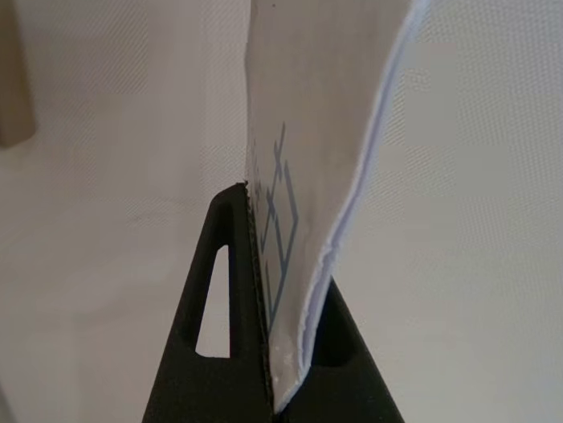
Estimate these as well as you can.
closer to camera (pixel column 120, row 26 vs pixel column 64, row 96) ... Pixel column 120, row 26
measured depth of pixel column 30, row 22 ... 196 mm
pixel column 72, row 28 depth value ... 192 mm
Euclidean pixel column 72, row 28–pixel column 120, row 26 ... 22 mm
depth of pixel column 65, row 22 ... 192 mm
pixel column 51, row 7 depth value ... 189 mm
d(pixel column 30, row 22, pixel column 65, row 22) ... 18 mm
